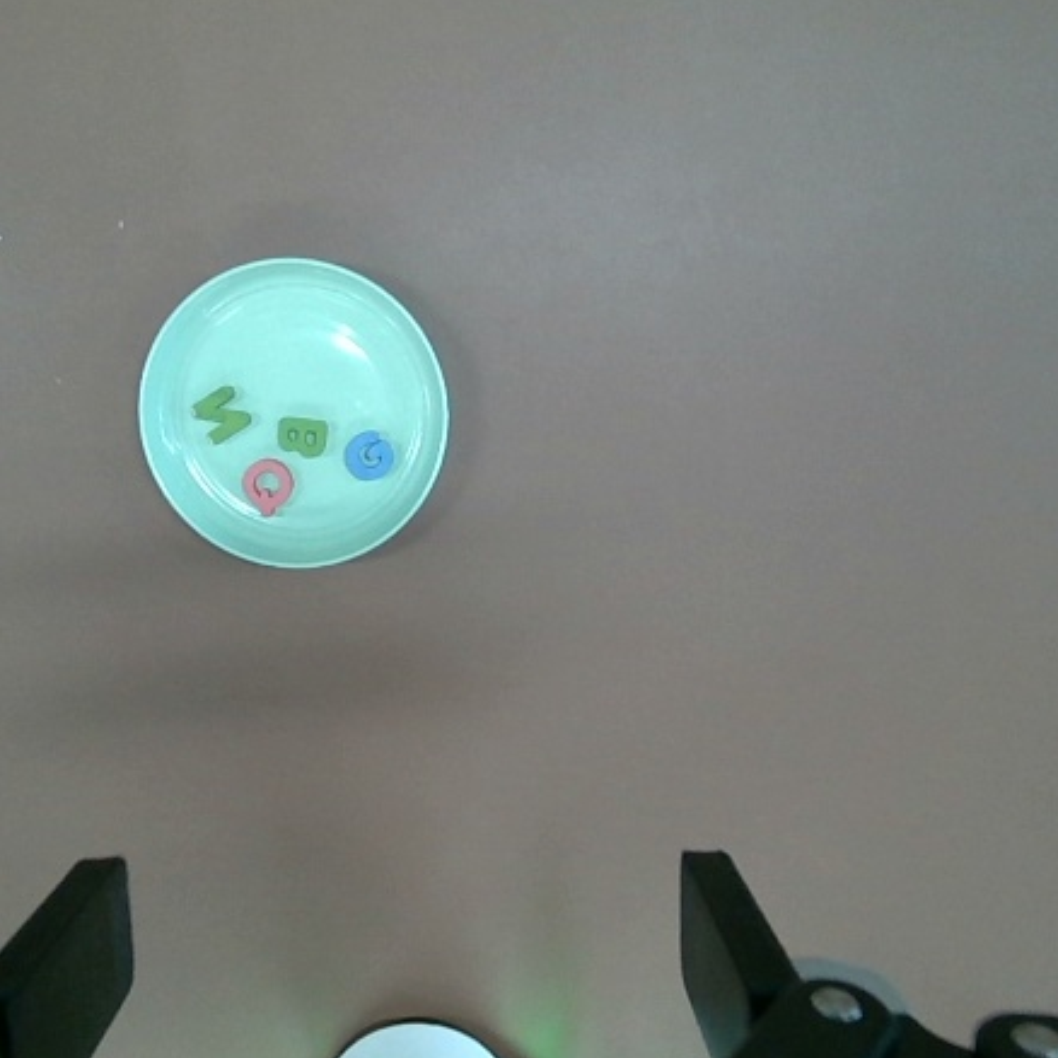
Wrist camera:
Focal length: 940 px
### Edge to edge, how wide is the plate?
19.8 centimeters.

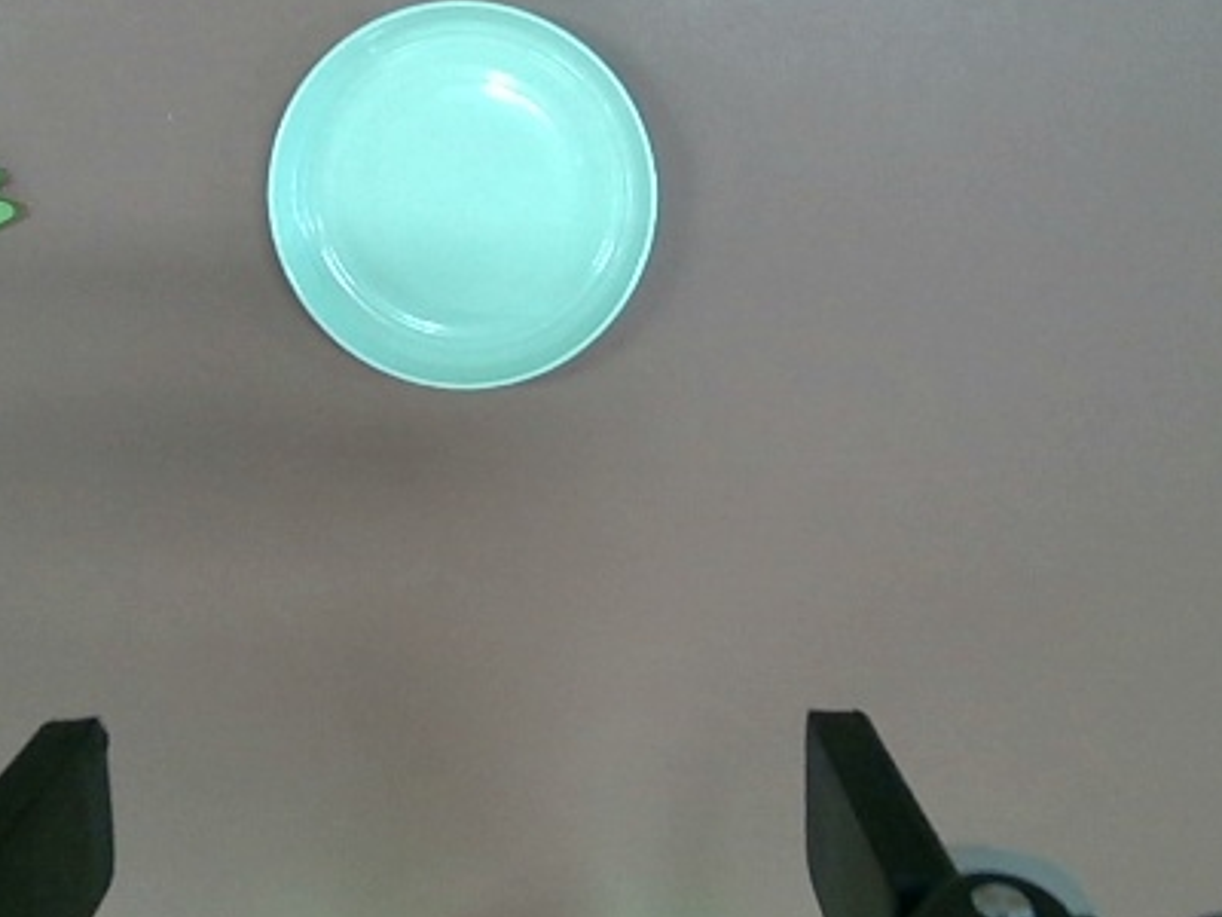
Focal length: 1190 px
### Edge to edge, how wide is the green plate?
19.6 centimeters.

